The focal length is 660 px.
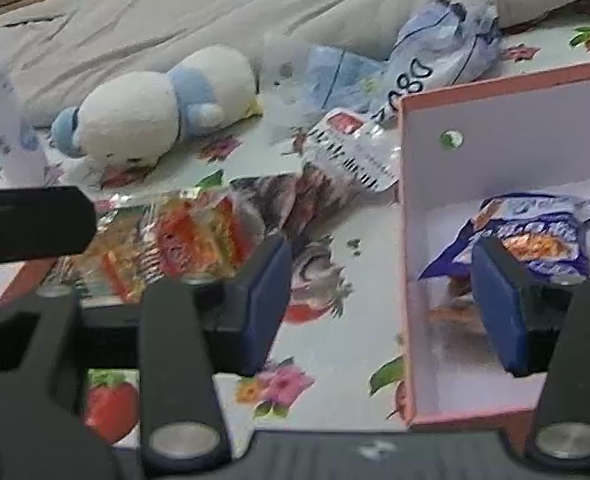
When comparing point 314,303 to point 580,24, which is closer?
point 314,303

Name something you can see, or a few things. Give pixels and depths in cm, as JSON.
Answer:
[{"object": "crumpled blue-white bag", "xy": [444, 56], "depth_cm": 70.7}]

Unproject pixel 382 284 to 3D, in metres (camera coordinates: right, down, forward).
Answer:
(0.071, 0.037, 0.534)

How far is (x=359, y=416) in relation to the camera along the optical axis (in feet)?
1.40

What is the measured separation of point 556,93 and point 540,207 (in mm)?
99

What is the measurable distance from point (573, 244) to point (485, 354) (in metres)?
0.10

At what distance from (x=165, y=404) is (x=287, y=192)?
0.52 metres

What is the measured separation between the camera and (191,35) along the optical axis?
2.896 feet

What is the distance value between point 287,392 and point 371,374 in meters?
0.06

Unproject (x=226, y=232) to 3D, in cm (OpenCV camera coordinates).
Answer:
(-6.0, -0.5, 57.8)

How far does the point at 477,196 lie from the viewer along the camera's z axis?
0.57 metres

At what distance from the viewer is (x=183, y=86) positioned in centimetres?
75.8

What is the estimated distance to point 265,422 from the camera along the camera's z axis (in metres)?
0.45

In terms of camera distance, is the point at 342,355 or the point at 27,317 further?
the point at 342,355

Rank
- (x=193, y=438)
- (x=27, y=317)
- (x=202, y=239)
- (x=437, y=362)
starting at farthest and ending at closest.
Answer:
1. (x=202, y=239)
2. (x=437, y=362)
3. (x=27, y=317)
4. (x=193, y=438)

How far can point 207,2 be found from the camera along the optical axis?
1074 millimetres

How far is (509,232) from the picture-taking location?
0.46 metres

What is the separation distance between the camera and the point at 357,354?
1.560ft
